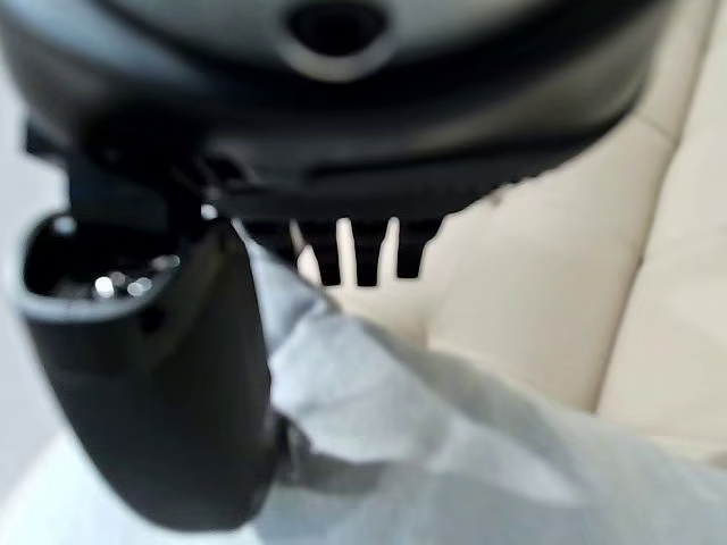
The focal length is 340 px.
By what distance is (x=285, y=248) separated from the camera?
0.394 feet

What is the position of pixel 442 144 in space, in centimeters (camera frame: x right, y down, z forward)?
(1.2, -2.2, 5.3)

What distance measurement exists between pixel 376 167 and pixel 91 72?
0.040 m

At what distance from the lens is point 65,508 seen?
4.12 inches

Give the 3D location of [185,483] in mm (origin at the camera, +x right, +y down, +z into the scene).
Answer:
(-36, 40, 70)

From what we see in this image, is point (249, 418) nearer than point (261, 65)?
No

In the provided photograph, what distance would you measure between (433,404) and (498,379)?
3.7 centimetres

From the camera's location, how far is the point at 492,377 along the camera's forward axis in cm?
13.3

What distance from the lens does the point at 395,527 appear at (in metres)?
0.094

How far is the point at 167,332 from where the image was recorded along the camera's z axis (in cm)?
5.3

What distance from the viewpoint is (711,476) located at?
129 millimetres

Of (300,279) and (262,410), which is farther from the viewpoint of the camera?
(300,279)

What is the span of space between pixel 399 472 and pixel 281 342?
53 millimetres

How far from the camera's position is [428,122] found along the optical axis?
0.161ft

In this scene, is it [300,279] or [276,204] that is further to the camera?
[300,279]

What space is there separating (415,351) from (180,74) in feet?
0.333

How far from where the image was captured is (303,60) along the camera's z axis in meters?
0.042

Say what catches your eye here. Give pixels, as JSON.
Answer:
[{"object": "cloth", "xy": [431, 432]}]
